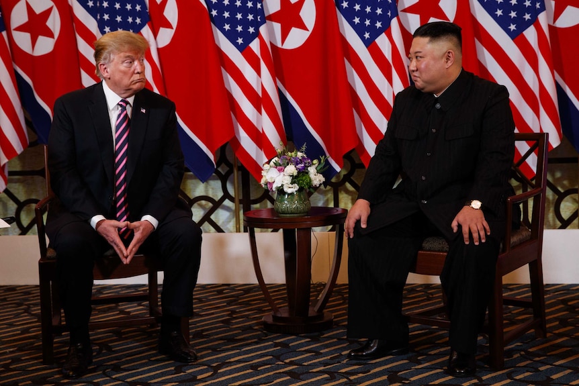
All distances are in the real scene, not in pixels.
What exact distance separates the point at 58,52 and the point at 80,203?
1647 mm

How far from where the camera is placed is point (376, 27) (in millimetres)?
4191

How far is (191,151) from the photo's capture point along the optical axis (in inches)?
169

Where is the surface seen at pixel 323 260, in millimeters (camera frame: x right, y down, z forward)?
(216, 427, 4566)

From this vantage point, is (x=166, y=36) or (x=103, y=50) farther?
(x=166, y=36)

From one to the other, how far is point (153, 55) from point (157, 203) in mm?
1449

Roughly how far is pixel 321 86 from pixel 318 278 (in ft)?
4.02

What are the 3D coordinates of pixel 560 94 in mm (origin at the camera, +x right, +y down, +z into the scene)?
(1570, -572, 4160)

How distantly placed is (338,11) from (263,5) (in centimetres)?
44

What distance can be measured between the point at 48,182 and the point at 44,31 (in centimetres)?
147

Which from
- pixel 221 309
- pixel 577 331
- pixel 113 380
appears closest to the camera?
pixel 113 380

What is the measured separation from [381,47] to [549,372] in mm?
2183

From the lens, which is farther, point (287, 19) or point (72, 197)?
point (287, 19)

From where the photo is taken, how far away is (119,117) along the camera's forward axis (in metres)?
3.13

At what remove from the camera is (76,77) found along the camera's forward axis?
4336mm

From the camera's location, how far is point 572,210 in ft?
14.8

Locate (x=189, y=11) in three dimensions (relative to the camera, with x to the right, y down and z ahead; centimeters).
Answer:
(-60, -108, 426)

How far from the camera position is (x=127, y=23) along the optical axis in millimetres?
4246

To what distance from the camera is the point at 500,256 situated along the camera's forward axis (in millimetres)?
2777

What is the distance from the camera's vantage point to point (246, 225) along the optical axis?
3457 millimetres

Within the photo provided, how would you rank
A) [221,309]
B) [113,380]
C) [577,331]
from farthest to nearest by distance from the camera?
[221,309]
[577,331]
[113,380]

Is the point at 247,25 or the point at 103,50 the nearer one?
the point at 103,50

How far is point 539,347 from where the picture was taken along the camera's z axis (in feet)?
9.99
